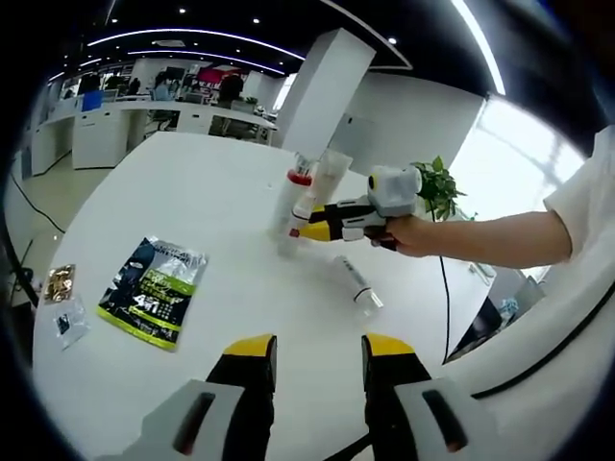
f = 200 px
more distant: the white table at <192, 192> or the point at <373, 103>:
point at <373, 103>
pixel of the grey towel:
Not in view.
foreground pick, the tube at <332, 171> vs the point at <397, 202>:
point at <397, 202>
